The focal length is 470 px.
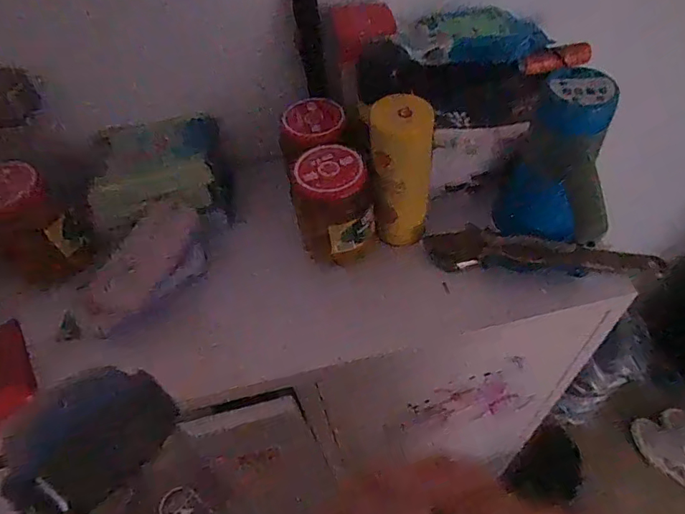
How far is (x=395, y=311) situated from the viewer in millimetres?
641

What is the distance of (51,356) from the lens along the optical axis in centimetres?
55.3

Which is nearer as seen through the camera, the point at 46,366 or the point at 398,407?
the point at 46,366

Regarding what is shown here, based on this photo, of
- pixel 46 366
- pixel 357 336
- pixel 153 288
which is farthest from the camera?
pixel 357 336

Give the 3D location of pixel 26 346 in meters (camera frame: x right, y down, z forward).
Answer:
(-0.361, 0.103, 0.569)

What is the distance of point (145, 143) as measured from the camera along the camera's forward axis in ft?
2.05

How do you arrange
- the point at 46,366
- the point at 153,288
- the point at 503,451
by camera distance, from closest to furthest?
the point at 46,366 → the point at 153,288 → the point at 503,451

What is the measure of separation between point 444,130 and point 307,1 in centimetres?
22.4

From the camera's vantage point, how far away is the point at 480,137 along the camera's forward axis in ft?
1.90

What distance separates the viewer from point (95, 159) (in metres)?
0.61

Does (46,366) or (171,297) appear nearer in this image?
(46,366)

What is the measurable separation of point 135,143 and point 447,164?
1.320ft

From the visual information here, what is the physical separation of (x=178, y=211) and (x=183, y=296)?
11.2cm

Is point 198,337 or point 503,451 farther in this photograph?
point 503,451

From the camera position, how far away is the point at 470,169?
60.3 centimetres

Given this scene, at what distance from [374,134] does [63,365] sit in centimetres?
43.0

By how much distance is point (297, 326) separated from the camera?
672 millimetres

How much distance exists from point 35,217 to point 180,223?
15.6cm

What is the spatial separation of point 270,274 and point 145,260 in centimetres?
15.9

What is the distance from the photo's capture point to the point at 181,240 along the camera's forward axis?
0.63 meters

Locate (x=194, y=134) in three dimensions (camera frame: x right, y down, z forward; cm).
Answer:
(-19.5, -16.2, 63.8)

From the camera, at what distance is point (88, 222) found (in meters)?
0.60

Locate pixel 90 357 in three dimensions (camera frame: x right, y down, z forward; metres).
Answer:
(-0.287, 0.116, 0.561)
